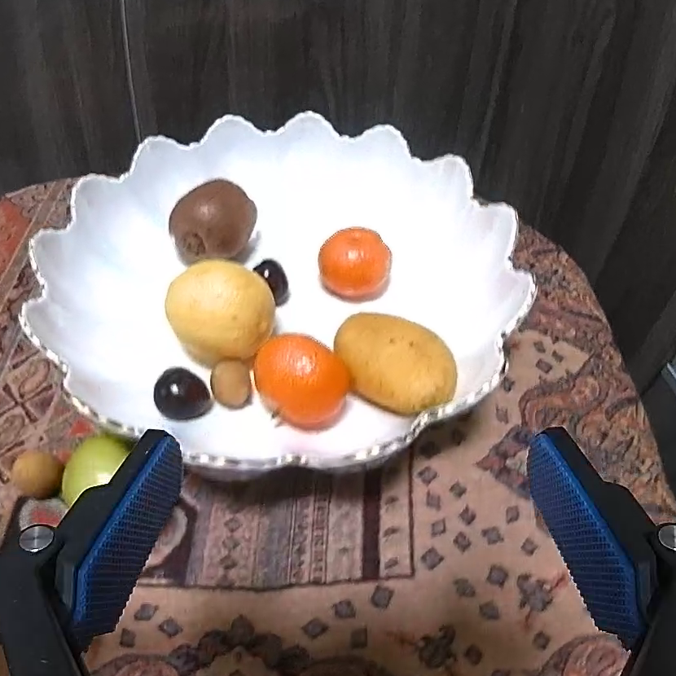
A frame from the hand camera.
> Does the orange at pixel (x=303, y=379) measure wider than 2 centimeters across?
yes
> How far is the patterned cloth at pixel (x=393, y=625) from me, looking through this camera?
18.4 centimeters
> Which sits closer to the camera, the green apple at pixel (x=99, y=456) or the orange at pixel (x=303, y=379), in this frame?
the green apple
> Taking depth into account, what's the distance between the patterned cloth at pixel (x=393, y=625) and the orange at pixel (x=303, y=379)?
12.0 centimeters
